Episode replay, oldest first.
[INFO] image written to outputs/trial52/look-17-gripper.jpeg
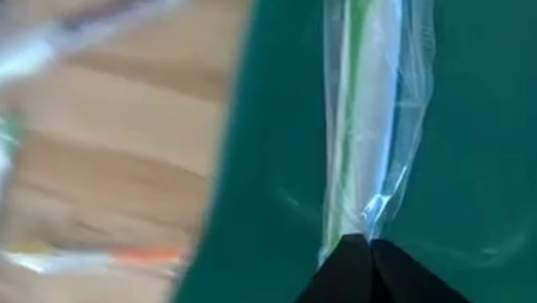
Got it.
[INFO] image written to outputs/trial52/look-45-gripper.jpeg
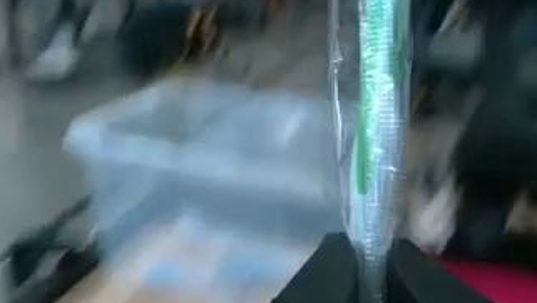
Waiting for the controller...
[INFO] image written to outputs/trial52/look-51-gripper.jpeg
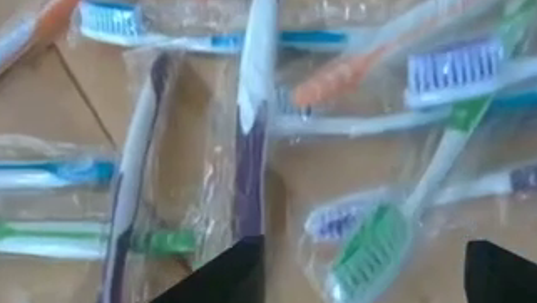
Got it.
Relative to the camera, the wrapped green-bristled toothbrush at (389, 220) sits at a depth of 0.153 meters.
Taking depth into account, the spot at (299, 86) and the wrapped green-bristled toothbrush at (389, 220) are 0.067 meters apart.
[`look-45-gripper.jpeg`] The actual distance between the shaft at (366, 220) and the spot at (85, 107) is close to 4.032 meters.
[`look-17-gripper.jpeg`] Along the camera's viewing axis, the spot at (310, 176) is 0.278 meters out.
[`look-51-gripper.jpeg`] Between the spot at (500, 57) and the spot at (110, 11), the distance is 0.162 meters.
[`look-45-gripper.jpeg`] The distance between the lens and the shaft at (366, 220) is 0.100 meters.
